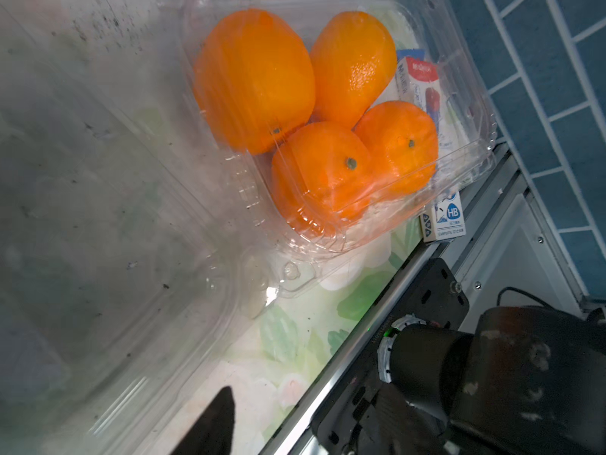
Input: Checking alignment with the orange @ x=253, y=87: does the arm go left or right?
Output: left
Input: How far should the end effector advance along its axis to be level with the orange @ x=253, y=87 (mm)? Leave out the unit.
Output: 96
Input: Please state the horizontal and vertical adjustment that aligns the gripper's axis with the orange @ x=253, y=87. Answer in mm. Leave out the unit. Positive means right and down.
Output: (-29, -96)
